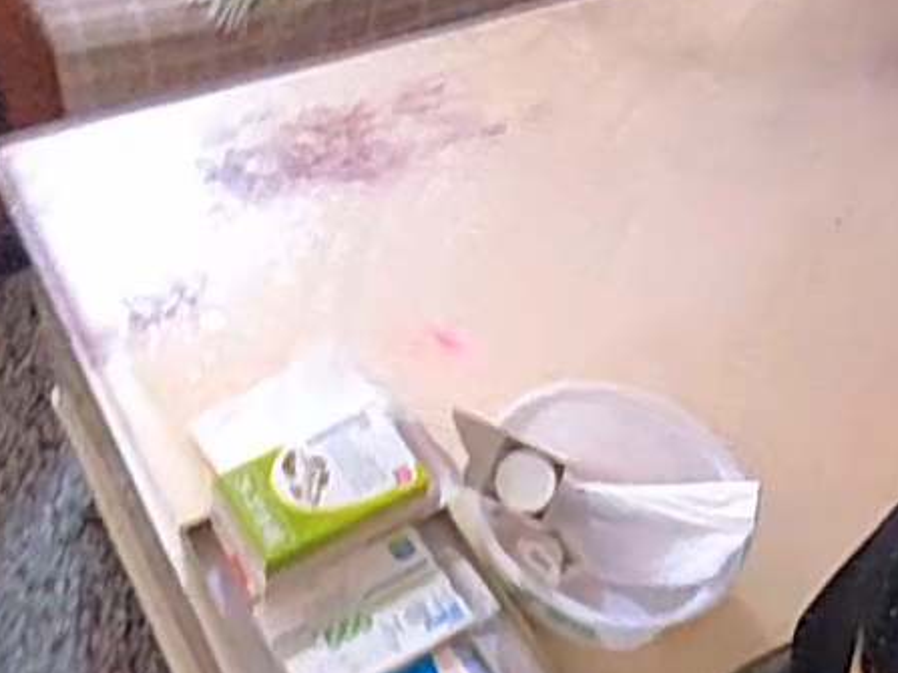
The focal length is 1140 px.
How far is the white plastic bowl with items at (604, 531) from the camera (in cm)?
76.6
